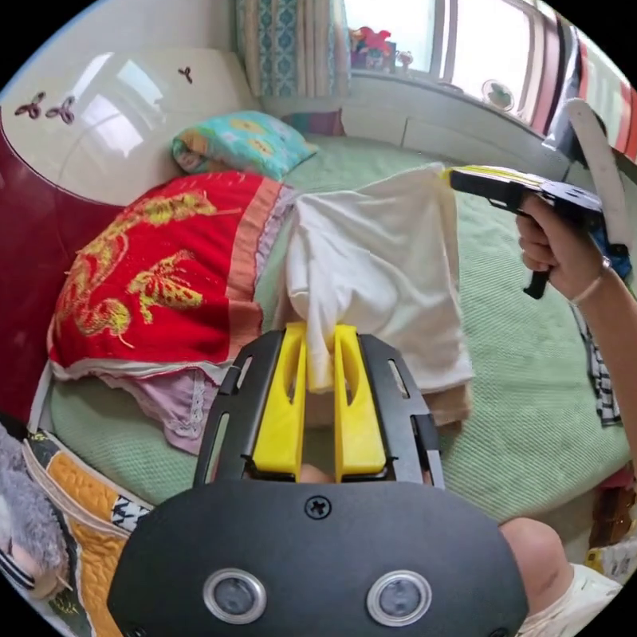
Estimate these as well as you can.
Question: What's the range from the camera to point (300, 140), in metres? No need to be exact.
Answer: It's about 0.90 metres away.

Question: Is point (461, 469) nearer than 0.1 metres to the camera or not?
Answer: no

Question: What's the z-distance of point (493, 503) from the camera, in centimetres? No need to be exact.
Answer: Somewhere near 21 centimetres.

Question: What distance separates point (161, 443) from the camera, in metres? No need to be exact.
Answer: Close to 0.25 metres.

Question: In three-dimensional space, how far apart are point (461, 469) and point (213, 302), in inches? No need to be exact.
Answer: Approximately 19 inches.

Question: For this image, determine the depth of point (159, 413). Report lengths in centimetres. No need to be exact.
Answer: Point (159, 413) sits about 26 centimetres away.

